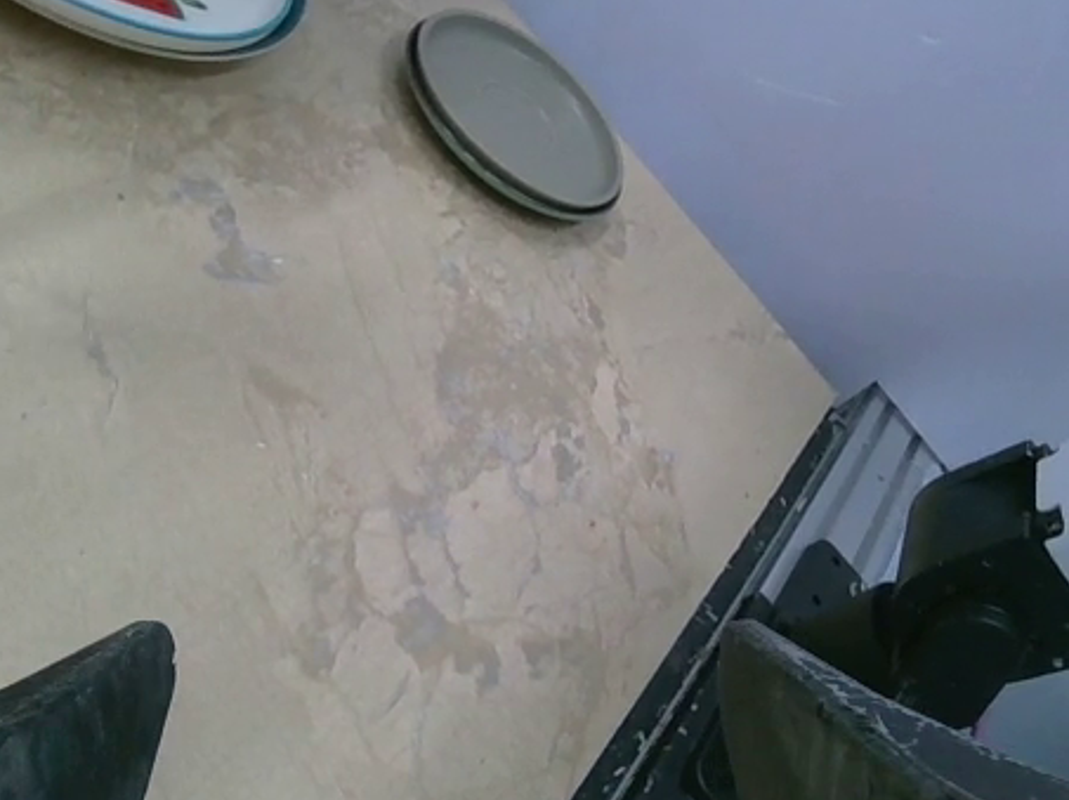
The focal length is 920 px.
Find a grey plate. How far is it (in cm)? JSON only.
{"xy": [527, 121], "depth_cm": 53.9}
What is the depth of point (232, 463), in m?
0.332
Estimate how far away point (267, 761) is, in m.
0.287
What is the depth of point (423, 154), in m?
0.489
